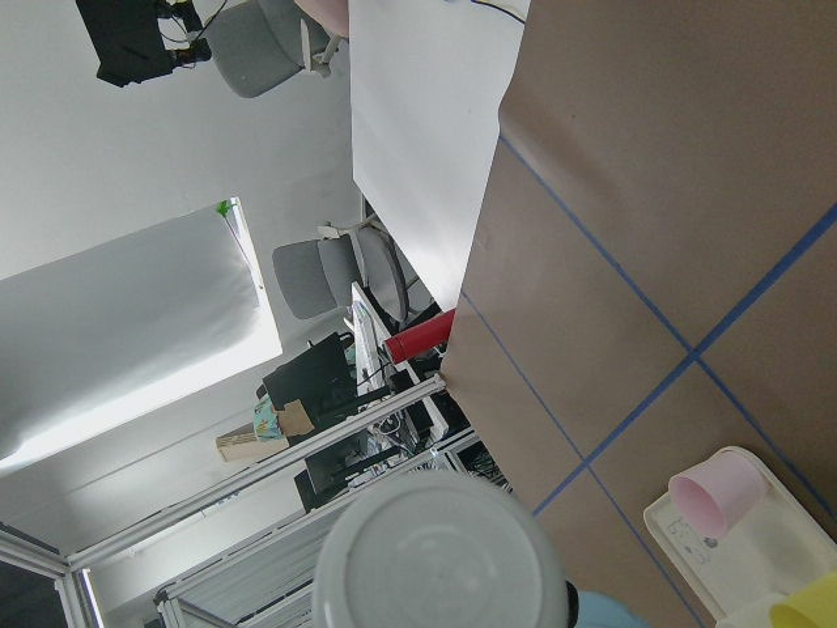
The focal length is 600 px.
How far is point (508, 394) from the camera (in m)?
1.207
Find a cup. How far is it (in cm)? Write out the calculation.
Position in the image: (713, 493)
Endpoints: (685, 519), (746, 458)
Span in the image = sqrt((746 - 685)**2 + (519 - 458)**2) = 86 px
Physical span ~ 9.6 cm
Depth = focal length * physical span / span in the image = 600 * 9.6 / 86 = 67.0 cm
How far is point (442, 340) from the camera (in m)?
1.451
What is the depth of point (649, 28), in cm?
56.7
